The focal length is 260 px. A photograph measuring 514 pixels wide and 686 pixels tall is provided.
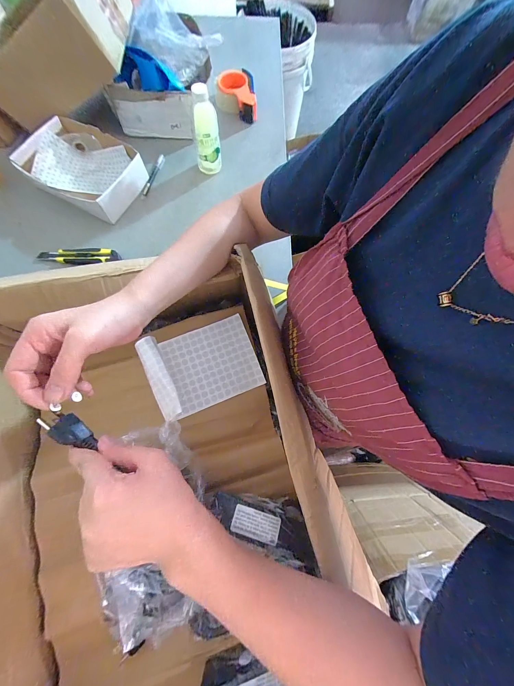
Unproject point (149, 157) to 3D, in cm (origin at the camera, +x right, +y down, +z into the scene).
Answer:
(-30.1, -52.0, 72.5)

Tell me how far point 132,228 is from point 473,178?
0.636 meters

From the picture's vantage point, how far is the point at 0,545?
31.3 centimetres

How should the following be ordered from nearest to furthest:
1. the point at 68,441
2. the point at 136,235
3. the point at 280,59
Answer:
the point at 68,441 → the point at 136,235 → the point at 280,59

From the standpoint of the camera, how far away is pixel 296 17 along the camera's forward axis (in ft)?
3.415

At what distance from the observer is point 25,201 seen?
634mm

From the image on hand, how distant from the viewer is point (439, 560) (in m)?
0.382

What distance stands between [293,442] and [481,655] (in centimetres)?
18.2

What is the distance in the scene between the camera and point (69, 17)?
0.495 metres

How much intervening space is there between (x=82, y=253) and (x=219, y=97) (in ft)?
1.806

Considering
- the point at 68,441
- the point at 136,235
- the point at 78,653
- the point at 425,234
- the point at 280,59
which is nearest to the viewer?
the point at 425,234

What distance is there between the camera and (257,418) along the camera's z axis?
0.419m

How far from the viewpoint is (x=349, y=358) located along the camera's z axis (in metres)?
0.228

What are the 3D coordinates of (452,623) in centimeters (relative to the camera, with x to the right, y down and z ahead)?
(14.1, 20.2, 18.6)

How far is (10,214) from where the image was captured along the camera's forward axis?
627 millimetres

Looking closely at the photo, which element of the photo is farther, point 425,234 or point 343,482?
point 343,482

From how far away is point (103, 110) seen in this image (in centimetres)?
63.4

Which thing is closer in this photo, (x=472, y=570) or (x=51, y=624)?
(x=472, y=570)

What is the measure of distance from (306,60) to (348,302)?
1304 millimetres

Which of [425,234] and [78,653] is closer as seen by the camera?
[425,234]

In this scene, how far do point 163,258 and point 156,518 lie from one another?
26.5 cm

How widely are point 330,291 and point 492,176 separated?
0.407 feet

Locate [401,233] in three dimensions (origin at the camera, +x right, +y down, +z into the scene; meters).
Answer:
(0.110, -0.084, 0.197)
